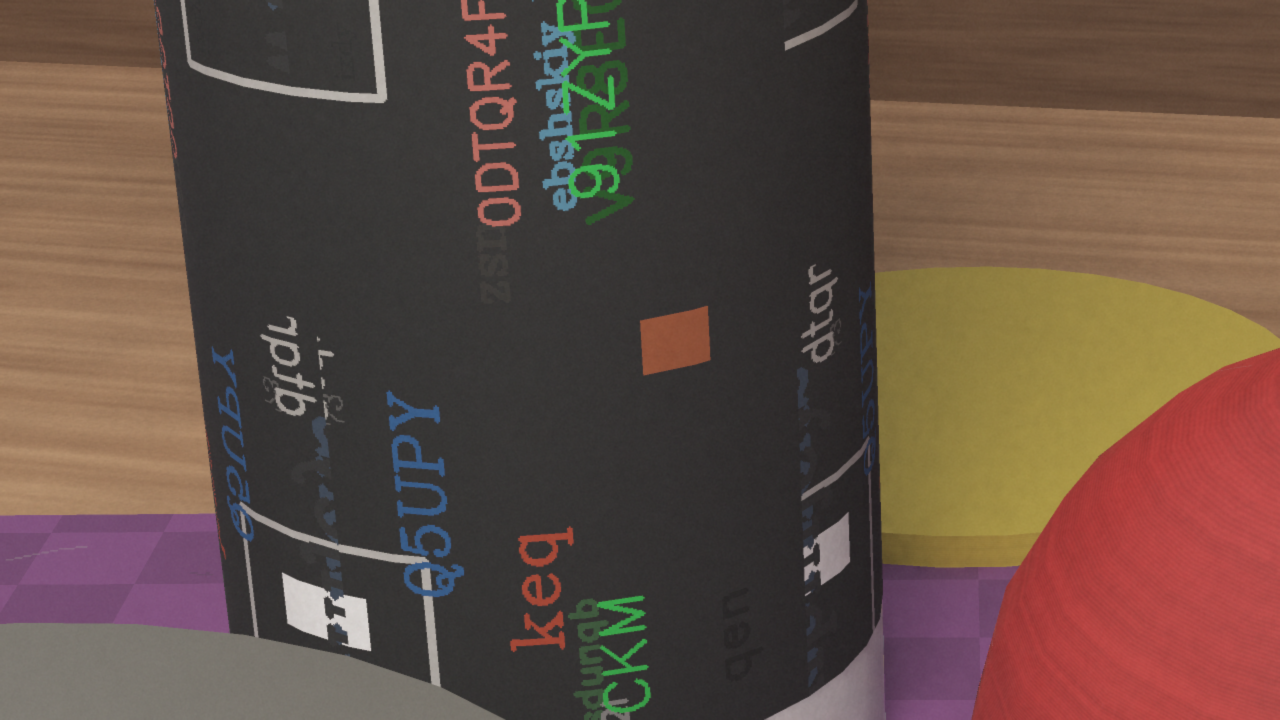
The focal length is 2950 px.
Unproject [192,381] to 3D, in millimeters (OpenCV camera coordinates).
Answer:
(-62, 3, 406)

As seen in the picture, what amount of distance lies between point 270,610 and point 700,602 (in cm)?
4.2

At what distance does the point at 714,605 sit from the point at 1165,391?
120mm

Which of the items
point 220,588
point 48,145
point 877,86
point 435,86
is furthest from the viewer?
point 877,86

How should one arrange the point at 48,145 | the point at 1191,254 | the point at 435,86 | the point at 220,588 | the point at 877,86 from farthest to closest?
the point at 877,86
the point at 48,145
the point at 1191,254
the point at 220,588
the point at 435,86

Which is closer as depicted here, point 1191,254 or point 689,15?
point 689,15

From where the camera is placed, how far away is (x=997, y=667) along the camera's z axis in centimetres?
21.6

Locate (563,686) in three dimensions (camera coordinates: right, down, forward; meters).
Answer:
(-0.007, 0.030, 0.269)

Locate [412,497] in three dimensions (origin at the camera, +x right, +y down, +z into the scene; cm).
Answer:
(-2.0, 1.2, 26.4)

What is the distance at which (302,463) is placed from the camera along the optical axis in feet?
0.882

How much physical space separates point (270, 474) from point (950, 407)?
0.405 ft

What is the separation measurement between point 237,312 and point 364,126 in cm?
2.7

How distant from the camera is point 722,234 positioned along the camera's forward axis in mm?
259

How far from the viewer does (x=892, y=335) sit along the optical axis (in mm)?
395

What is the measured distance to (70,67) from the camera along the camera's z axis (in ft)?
1.817

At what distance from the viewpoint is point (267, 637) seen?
282 mm

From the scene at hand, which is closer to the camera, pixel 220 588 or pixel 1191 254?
pixel 220 588

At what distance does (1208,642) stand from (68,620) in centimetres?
17.7

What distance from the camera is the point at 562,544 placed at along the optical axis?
0.866 ft

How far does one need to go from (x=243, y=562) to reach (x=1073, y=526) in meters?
0.098

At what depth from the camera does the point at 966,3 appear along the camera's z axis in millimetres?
565

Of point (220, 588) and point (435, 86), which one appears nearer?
point (435, 86)

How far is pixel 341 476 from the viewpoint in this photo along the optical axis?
0.874 ft
